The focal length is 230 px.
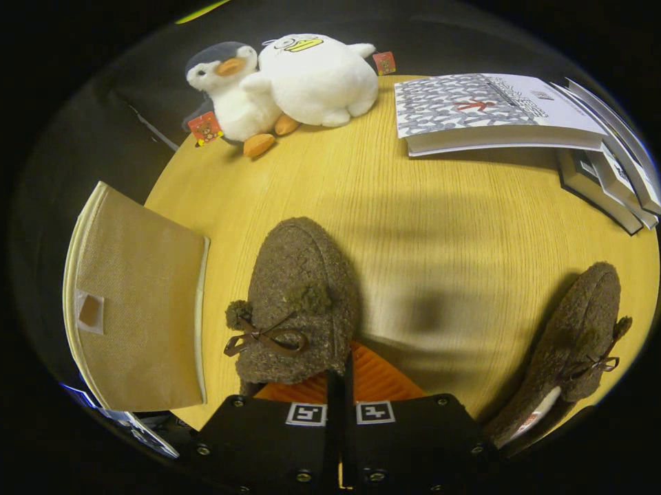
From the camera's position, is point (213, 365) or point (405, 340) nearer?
point (405, 340)

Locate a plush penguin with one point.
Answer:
[234, 93]

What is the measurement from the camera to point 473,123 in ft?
0.49

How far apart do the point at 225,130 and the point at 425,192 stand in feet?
0.92

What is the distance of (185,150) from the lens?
462 mm

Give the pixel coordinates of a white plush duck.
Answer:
(317, 79)

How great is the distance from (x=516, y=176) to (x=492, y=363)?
0.22 meters

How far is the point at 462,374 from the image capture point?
0.435ft

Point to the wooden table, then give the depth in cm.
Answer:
[444,220], 18.7 cm

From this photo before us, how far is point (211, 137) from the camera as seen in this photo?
25.6 cm

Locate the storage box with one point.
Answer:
(134, 309)

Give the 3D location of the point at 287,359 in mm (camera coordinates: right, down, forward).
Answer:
(-22, 64, 99)

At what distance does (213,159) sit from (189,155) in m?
0.16

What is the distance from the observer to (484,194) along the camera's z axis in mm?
181

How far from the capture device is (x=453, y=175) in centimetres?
19.9

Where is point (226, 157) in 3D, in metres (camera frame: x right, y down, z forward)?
(-0.189, -0.186, 0.347)

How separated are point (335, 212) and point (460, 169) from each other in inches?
5.70

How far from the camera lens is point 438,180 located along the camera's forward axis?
202 mm

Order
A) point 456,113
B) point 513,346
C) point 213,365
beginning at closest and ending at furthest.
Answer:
point 513,346
point 456,113
point 213,365

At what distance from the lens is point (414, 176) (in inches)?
8.37

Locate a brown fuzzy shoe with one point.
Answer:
(299, 302)

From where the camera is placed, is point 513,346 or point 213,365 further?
point 213,365
